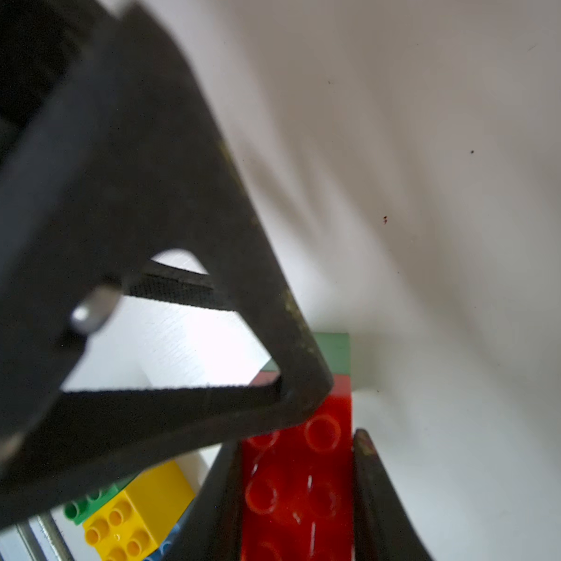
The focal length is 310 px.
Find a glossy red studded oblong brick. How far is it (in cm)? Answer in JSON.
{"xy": [298, 462], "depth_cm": 8.6}
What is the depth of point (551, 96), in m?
0.16
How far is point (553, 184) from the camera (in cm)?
16.2
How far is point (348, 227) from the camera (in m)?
0.17
